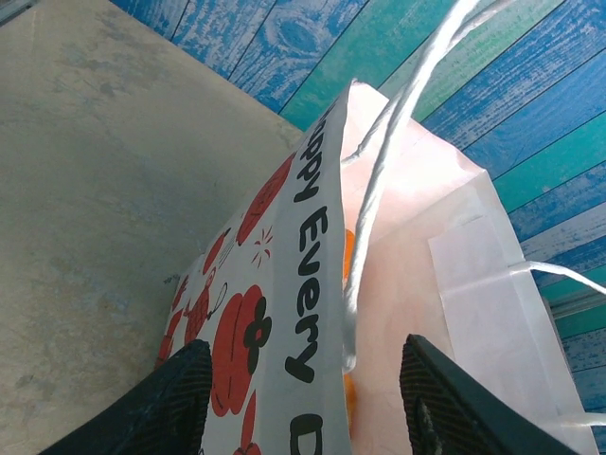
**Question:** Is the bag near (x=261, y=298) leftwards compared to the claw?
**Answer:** Yes

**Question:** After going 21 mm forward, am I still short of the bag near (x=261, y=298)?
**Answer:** Yes

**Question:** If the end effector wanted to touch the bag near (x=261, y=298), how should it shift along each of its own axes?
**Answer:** Left by 18 mm / down by 21 mm / forward by 51 mm

